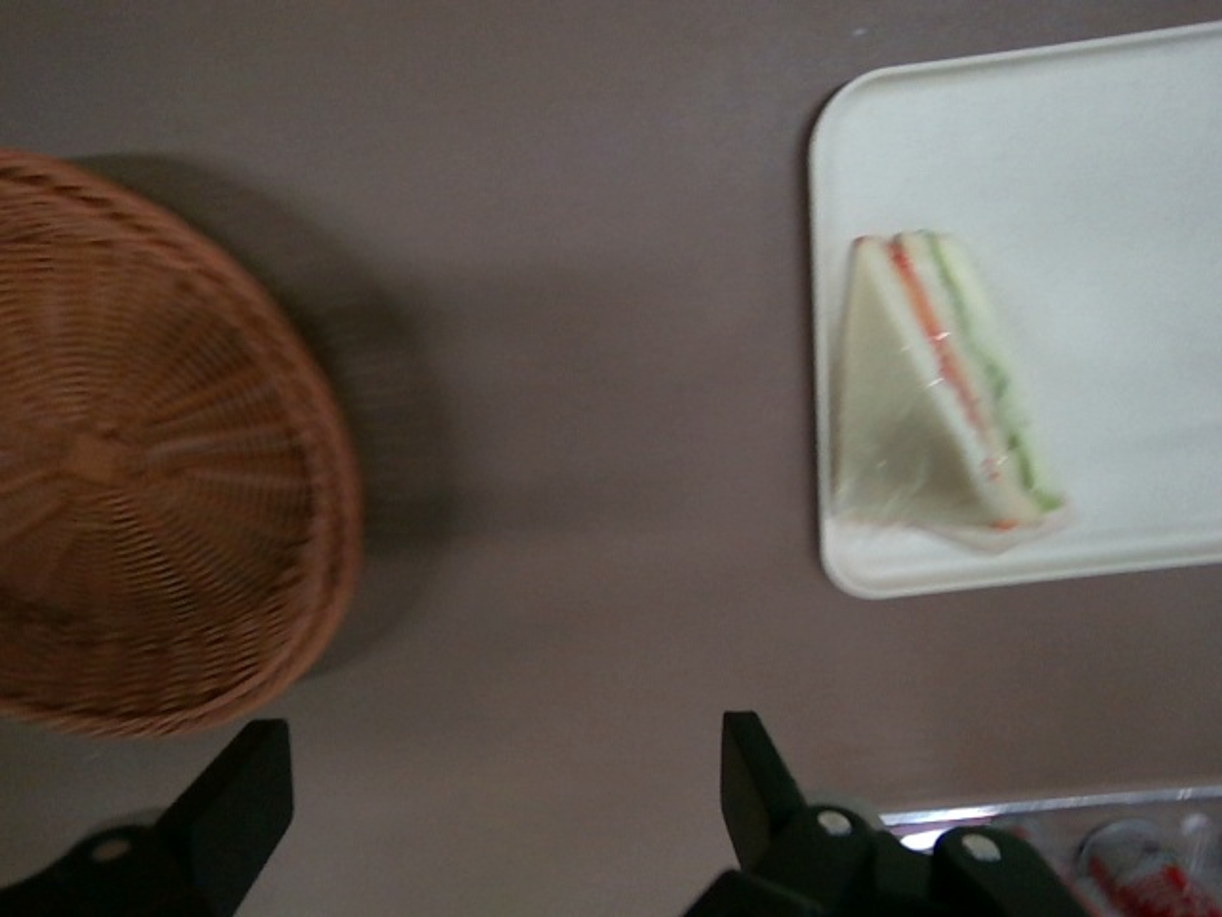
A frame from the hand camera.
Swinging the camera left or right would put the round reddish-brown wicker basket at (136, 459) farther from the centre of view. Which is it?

right

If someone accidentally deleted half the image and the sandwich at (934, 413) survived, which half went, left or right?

left

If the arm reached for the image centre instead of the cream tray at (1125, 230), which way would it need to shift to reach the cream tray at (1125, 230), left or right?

right

